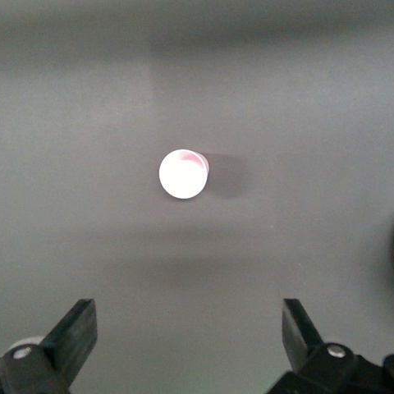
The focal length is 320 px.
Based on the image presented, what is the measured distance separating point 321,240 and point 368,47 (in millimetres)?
326

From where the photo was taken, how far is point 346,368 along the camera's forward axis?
9.4 centimetres

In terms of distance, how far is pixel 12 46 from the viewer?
60.4 centimetres

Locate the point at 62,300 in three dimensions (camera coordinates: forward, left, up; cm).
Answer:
(68.7, 28.9, -22.4)

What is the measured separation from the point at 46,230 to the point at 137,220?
203 millimetres

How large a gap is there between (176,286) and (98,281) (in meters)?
0.165

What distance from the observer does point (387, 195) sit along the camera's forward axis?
52.5 cm

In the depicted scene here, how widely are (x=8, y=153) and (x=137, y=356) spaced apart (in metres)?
0.502

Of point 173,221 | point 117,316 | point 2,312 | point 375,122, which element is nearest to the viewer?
point 375,122

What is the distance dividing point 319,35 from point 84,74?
1.362ft

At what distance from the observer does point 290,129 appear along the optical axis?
0.536 meters

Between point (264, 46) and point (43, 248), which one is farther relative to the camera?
point (43, 248)

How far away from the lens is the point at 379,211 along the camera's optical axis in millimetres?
532

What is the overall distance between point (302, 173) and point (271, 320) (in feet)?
0.940

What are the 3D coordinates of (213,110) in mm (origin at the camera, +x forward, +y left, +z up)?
(555, -28, 151)

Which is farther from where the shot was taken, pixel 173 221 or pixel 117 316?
pixel 117 316

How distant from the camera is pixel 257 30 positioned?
20.44 inches

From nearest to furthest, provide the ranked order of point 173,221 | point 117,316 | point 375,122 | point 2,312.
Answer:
point 375,122, point 173,221, point 117,316, point 2,312

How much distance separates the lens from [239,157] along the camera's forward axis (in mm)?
561

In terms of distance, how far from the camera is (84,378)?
71.5 centimetres

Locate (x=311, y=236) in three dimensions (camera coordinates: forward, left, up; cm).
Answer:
(56.2, -20.4, -7.0)

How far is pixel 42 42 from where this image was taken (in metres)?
0.592

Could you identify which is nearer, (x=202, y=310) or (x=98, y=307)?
(x=202, y=310)
